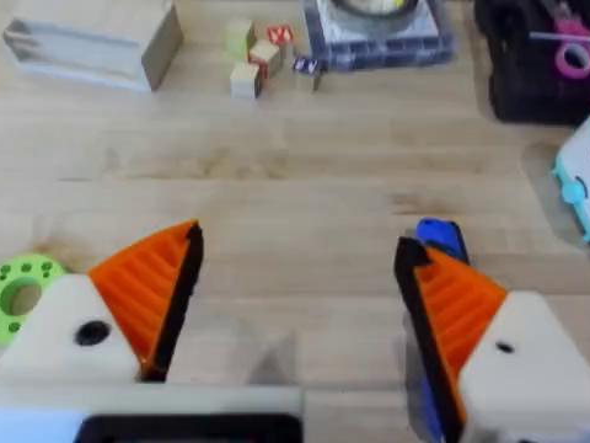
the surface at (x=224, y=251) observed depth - 0.462 metres.
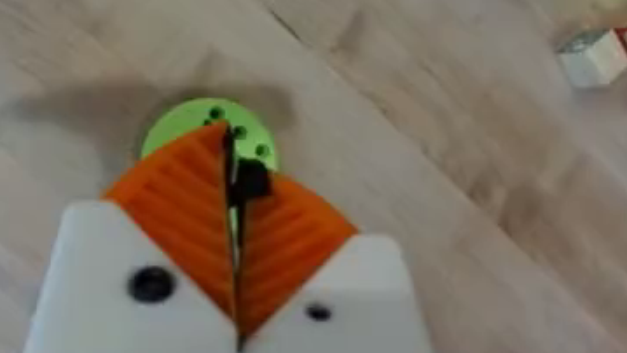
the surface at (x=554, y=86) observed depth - 0.505 metres.
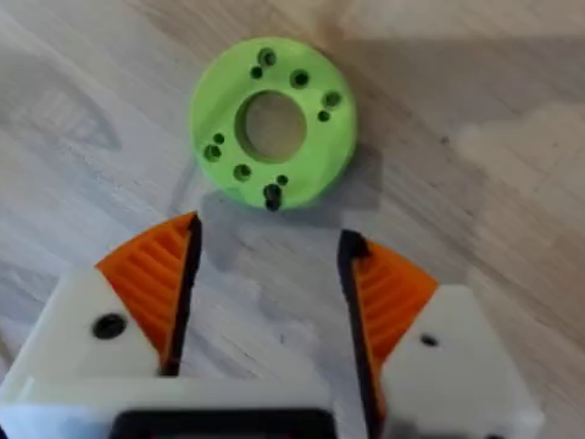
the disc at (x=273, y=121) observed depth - 0.244 metres.
